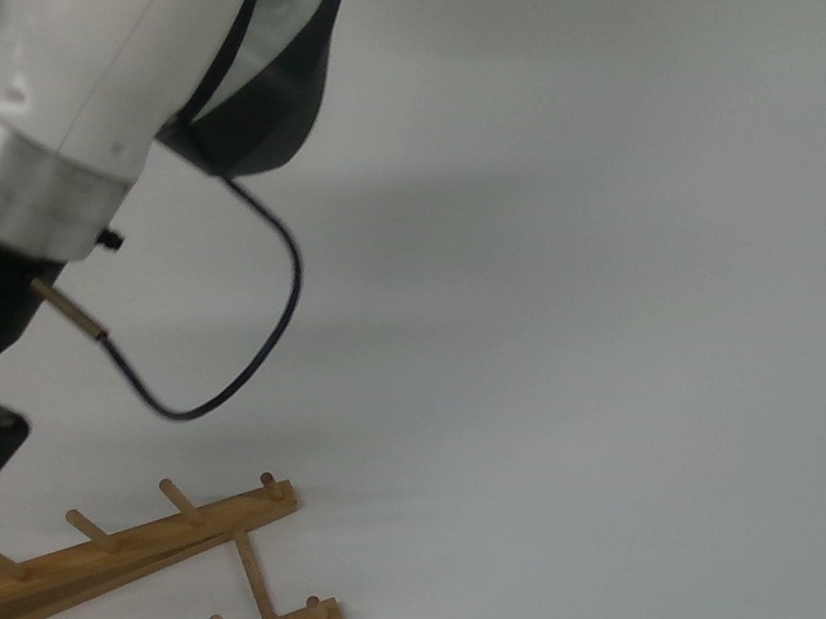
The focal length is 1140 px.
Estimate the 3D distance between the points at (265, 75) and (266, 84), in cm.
0.5
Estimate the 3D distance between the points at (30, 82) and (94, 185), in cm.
4.9
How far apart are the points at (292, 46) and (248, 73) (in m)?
0.029
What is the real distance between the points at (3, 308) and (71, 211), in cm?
5.8
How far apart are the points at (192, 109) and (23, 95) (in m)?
0.119
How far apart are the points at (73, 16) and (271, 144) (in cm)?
15.1
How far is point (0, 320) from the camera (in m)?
0.520
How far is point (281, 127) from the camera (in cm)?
60.8
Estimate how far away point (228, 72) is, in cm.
58.3
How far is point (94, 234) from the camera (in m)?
0.525
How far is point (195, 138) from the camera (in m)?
0.606
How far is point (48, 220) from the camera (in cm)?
49.9
